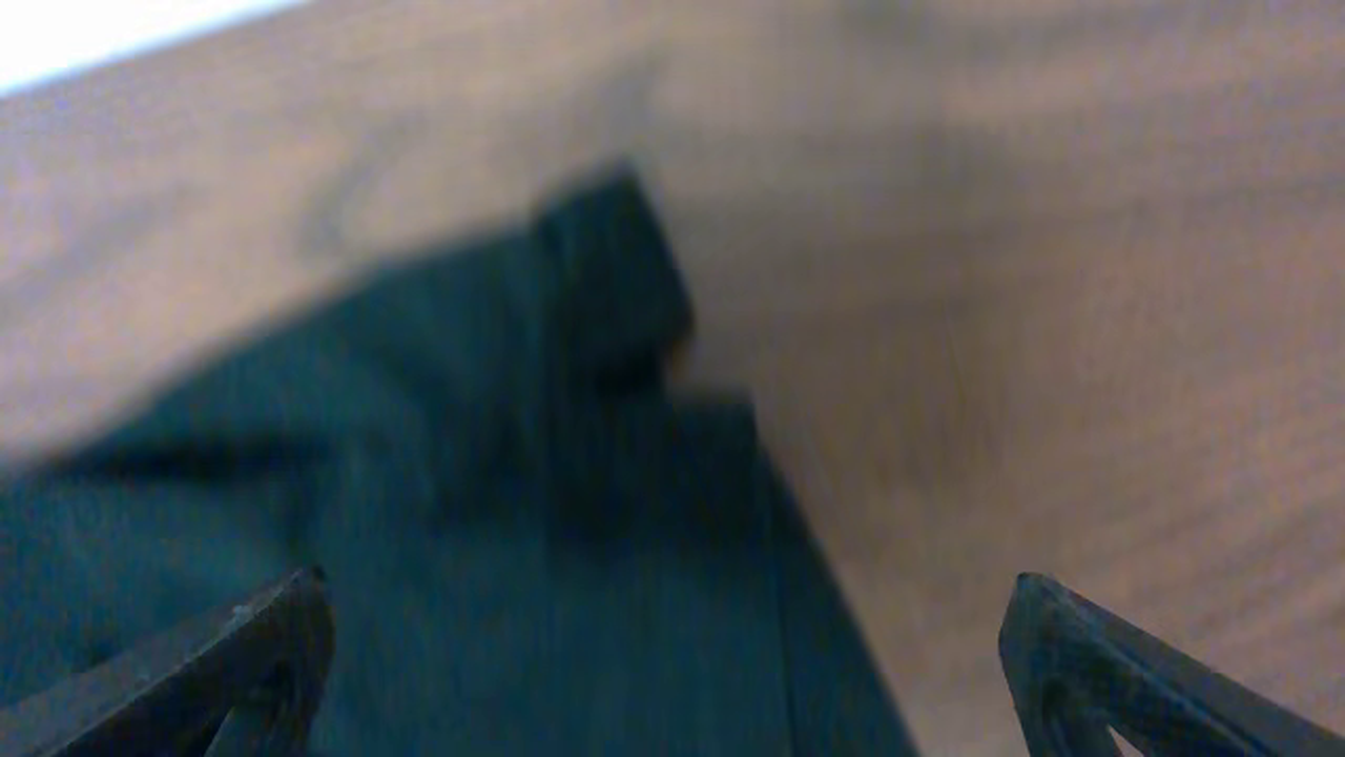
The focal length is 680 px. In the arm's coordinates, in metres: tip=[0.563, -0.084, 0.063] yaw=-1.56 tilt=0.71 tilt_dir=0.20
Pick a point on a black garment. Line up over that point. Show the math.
Black garment: at (442, 444)
Spot straight below the gripper: (711, 599)
Gap right in the picture ≈ -0.070 m
Gap up in the picture ≈ 0.037 m
Picture right, in the arm's axes = (cos(yaw), sin(yaw)) = (cos(-1.56), sin(-1.56)) = (0.011, -1.000)
Picture up, in the arm's axes = (-sin(yaw), cos(yaw)) = (1.000, 0.011)
Move = gap right × picture right + gap up × picture up = -0.070 × (0.011, -1.000) + 0.037 × (1.000, 0.011) = (0.036, 0.070) m
Goal = tip + move = (0.563, -0.084) + (0.036, 0.070) = (0.599, -0.014) m
Length of the move = √(0.036² + 0.070²) = 0.079 m
Already lined up (within 0.02 m)? 0.079 ≥ 0.02, so no
